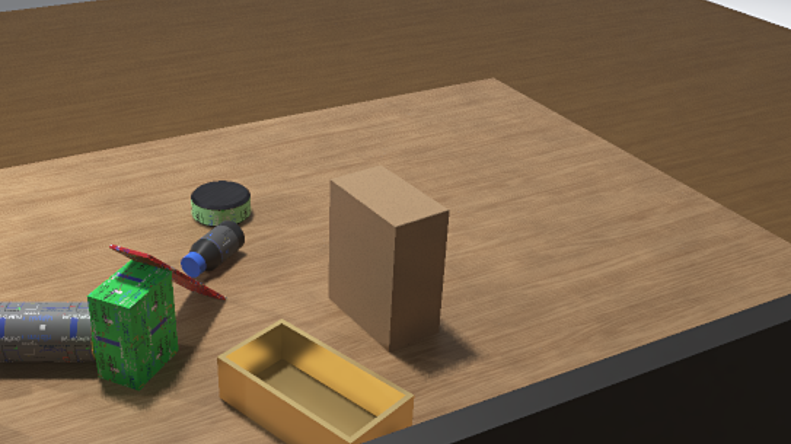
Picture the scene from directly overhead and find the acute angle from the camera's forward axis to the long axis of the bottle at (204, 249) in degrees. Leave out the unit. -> 24
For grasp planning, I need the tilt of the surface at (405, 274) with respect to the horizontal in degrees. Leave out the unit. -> 90
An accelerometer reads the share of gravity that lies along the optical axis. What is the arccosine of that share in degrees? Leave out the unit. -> 61
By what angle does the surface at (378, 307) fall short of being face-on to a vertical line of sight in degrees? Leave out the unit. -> 90
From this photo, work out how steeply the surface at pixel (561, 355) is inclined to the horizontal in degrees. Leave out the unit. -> 0
